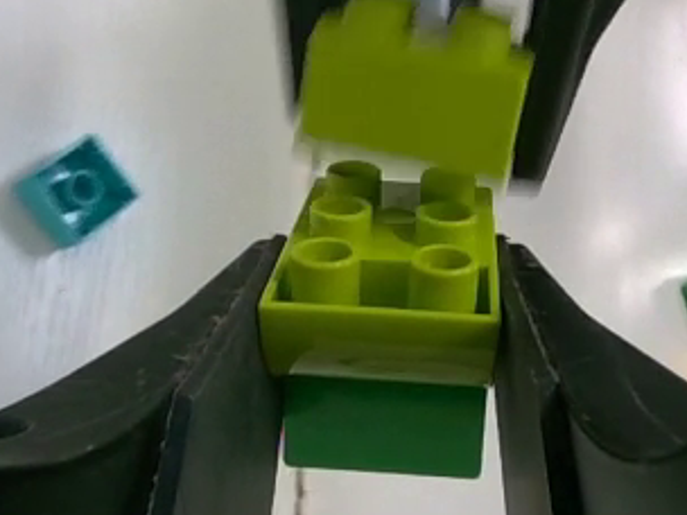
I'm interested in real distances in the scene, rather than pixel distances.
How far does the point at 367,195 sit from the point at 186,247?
0.259 m

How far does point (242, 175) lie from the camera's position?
0.420 m

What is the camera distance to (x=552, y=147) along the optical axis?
5.57 inches

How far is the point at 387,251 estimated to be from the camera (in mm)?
129

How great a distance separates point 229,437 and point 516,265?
5.0 centimetres

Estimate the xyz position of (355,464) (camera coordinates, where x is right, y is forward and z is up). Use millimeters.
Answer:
(2, 140, -31)

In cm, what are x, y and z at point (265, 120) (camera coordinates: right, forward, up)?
(-3.8, 43.4, 6.7)

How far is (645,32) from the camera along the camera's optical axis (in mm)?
699

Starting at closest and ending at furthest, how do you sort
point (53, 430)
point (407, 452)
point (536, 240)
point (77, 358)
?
point (53, 430), point (407, 452), point (77, 358), point (536, 240)

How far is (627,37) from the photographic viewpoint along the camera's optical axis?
0.677m

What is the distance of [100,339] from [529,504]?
0.288m

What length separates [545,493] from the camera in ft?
0.282

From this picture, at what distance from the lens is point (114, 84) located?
384 mm

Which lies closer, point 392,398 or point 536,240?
point 392,398

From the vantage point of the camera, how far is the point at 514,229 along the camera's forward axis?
0.538 metres

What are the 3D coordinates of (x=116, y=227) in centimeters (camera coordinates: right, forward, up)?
(-9.2, 37.5, 1.3)

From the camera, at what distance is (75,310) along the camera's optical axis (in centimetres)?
35.9

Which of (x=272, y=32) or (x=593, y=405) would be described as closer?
(x=593, y=405)

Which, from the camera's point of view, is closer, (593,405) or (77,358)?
(593,405)

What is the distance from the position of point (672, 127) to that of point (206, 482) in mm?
677

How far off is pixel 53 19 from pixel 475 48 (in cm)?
29.2

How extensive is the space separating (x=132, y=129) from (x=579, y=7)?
0.960 feet

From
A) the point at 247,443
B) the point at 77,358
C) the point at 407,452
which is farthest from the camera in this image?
the point at 77,358
